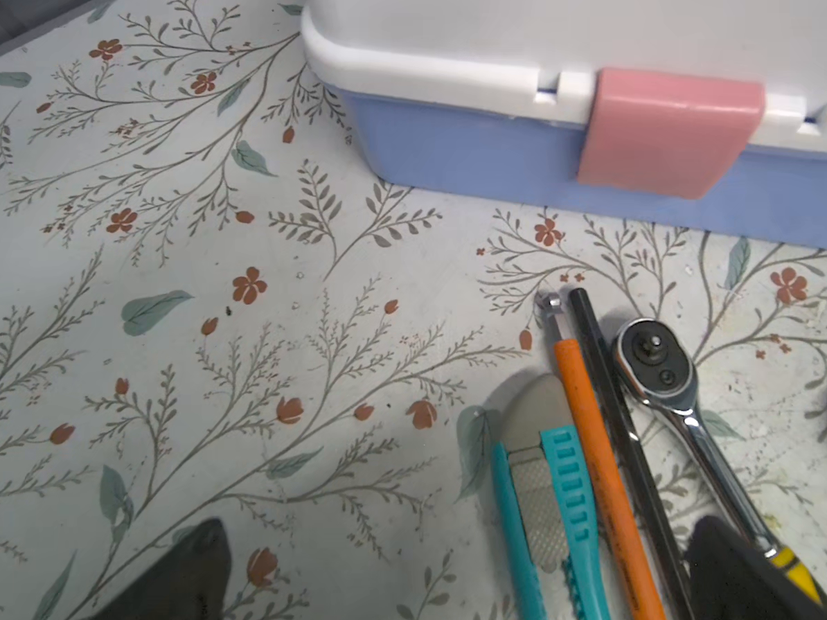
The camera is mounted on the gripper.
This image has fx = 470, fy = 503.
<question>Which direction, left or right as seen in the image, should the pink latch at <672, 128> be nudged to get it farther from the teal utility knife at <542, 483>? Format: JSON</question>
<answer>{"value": "right"}</answer>
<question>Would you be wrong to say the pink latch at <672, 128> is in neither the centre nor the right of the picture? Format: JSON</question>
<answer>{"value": "yes"}</answer>
